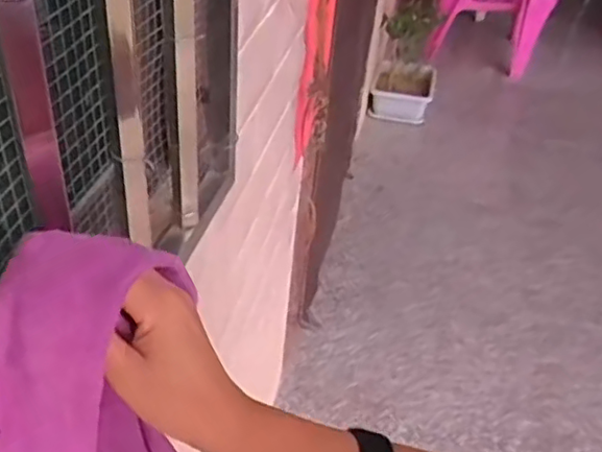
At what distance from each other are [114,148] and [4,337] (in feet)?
0.639

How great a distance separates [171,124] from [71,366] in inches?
12.41

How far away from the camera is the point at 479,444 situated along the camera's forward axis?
1773 mm

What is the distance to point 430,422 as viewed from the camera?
179.7 cm

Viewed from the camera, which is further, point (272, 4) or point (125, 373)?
point (272, 4)

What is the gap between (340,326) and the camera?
198.8cm

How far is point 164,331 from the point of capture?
339 millimetres

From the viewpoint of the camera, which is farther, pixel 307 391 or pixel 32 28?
pixel 307 391

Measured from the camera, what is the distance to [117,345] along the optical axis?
1.122 feet

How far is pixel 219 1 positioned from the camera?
2.131 ft

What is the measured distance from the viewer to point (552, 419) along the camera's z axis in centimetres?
182.2

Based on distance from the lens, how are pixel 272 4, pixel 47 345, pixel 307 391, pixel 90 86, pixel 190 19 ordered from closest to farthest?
pixel 47 345
pixel 90 86
pixel 190 19
pixel 272 4
pixel 307 391

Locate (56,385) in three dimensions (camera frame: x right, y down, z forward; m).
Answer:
(-0.124, 0.081, 0.319)

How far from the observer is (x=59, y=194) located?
373 millimetres

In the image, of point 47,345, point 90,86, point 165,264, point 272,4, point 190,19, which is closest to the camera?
point 47,345

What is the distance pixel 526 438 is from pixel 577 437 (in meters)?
0.132

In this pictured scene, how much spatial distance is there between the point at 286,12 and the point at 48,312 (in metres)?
0.666

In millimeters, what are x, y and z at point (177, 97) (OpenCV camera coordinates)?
(-108, -112, 569)

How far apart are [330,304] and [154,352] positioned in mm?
1755

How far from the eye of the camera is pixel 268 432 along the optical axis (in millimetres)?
364

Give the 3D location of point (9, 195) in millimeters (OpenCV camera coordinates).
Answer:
(-169, -18, 367)

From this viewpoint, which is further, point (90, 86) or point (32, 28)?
point (90, 86)

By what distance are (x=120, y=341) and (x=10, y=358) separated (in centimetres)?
5.7
